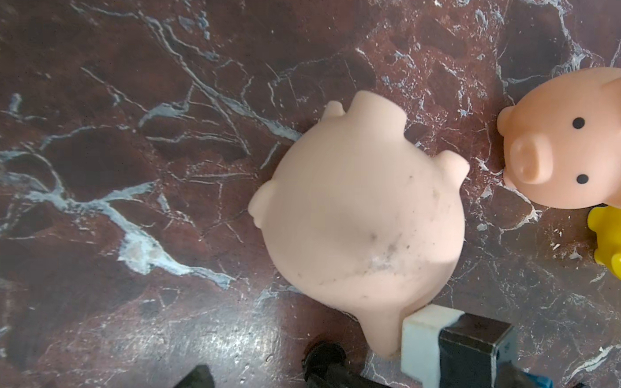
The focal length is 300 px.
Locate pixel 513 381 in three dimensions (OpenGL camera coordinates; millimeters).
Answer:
(58, -50, -75)

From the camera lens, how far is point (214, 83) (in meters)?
0.20

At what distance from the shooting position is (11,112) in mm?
177

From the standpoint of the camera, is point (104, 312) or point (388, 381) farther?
point (388, 381)

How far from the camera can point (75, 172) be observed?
185mm

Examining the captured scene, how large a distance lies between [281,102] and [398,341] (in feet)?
0.52

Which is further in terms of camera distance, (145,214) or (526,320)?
(526,320)

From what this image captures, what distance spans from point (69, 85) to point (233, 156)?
87 millimetres

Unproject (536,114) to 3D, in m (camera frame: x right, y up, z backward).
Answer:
(0.172, 0.056, -0.205)

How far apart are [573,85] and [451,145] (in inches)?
3.63

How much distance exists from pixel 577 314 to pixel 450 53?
33.5cm

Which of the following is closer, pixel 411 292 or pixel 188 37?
pixel 411 292

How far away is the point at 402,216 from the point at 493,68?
224 millimetres

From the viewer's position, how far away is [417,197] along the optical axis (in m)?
0.12

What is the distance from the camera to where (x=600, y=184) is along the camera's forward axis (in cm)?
18.2

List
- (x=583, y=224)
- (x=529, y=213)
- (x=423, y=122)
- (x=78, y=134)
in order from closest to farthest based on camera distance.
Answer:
1. (x=78, y=134)
2. (x=423, y=122)
3. (x=529, y=213)
4. (x=583, y=224)

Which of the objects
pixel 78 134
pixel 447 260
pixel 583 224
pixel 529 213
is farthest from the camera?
pixel 583 224

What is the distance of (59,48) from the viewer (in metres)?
0.18

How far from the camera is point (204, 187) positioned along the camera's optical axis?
20.1cm

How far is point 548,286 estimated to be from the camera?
297 mm

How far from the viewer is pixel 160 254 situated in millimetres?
197

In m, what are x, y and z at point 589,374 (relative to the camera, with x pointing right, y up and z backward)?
(0.368, -0.223, -0.331)

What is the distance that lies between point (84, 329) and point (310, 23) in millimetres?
227
